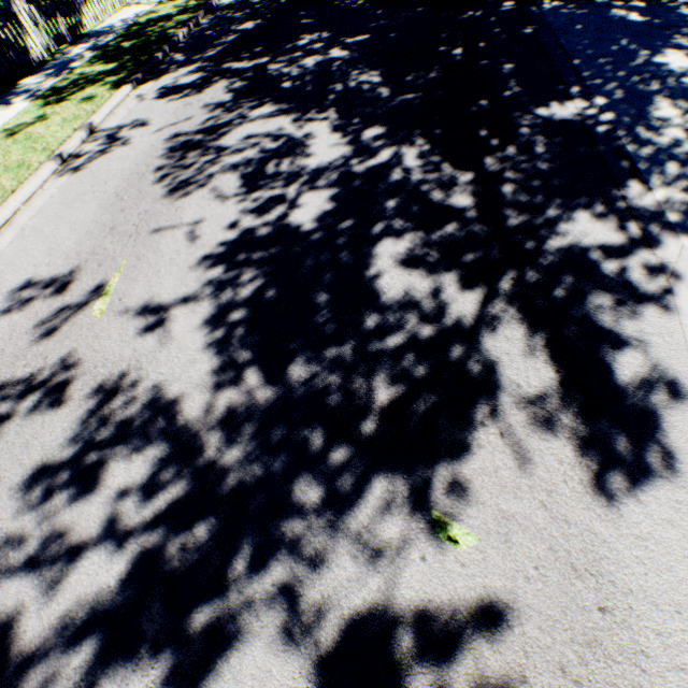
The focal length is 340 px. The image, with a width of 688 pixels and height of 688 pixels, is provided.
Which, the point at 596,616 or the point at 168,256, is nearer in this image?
the point at 596,616

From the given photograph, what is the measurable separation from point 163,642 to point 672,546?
3.52 m

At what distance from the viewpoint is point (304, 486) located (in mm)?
2775

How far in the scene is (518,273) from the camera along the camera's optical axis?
3.79 m

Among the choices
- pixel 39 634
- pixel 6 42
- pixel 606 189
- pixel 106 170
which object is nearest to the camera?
pixel 39 634

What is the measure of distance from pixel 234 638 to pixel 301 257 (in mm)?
3602

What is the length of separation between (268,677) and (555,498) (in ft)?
7.58

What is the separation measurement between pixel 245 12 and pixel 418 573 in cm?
1447

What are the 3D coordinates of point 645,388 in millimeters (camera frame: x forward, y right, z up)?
(2977, 2609, -386)

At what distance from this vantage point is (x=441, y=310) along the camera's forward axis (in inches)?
142

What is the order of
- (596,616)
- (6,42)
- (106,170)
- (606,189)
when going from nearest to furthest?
(596,616) → (606,189) → (106,170) → (6,42)

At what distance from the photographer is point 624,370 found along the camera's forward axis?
3.07 m

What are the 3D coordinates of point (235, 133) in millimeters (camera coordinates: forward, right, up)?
(6156, -1933, 3761)

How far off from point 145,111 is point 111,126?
753mm

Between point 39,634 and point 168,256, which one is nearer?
point 39,634

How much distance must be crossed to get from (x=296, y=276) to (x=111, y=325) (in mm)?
2167

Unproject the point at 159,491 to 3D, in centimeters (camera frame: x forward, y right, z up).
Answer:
(285, -153, -122)

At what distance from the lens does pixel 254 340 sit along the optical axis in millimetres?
3611

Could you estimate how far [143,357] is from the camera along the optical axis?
362 cm

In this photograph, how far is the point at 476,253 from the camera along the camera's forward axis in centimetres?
401

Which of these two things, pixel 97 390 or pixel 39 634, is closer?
pixel 39 634

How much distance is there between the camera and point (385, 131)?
5.72 metres

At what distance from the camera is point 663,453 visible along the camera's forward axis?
270cm
